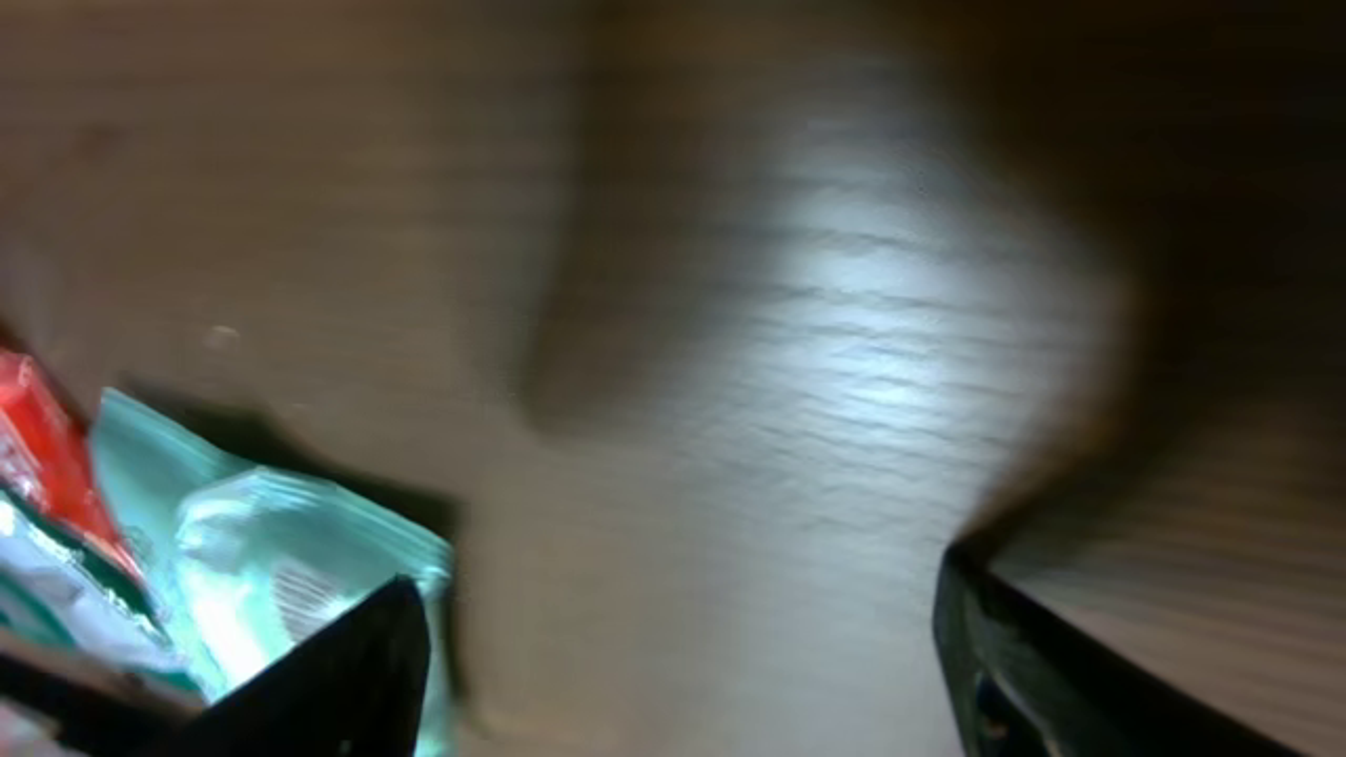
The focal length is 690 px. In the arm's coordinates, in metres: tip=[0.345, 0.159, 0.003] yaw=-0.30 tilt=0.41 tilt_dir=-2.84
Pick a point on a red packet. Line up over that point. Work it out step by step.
Red packet: at (45, 455)
Going straight down, the gripper lands at: (703, 532)
Gap right in the picture: about -0.169 m
Gap up in the picture: about -0.033 m (as if seen from straight overhead; perspective puts the point's pixel above the landing spot)
Picture right, in the arm's axes = (cos(yaw), sin(yaw)) = (cos(-0.30), sin(-0.30)) = (0.955, -0.296)
Picture up, in the arm's axes = (-sin(yaw), cos(yaw)) = (0.296, 0.955)
Move = gap right * picture right + gap up * picture up = -0.169 * (0.955, -0.296) + (-0.033) * (0.296, 0.955) = (-0.171, 0.019) m
New position = tip + move = (0.345, 0.159) + (-0.171, 0.019) = (0.174, 0.178) m
Distance to move = sqrt((-0.171)^2 + 0.019^2) = 0.172 m
Lined up to begin with (within 0.02 m)? 0.172 >= 0.02, so no
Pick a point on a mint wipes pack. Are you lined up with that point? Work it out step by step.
Mint wipes pack: at (263, 547)
Going straight down, the gripper lands at: (703, 532)
Gap right in the picture: about -0.086 m
Gap up in the picture: about -0.023 m
Picture right, in the arm's axes = (cos(yaw), sin(yaw)) = (cos(-0.30), sin(-0.30)) = (0.955, -0.296)
Picture up, in the arm's axes = (-sin(yaw), cos(yaw)) = (0.296, 0.955)
Move = gap right * picture right + gap up * picture up = -0.086 * (0.955, -0.296) + (-0.023) * (0.296, 0.955) = (-0.089, 0.003) m
New position = tip + move = (0.345, 0.159) + (-0.089, 0.003) = (0.256, 0.162) m
Distance to move = sqrt((-0.089)^2 + 0.003^2) = 0.089 m
Lined up (within 0.02 m)? 0.089 >= 0.02, so no
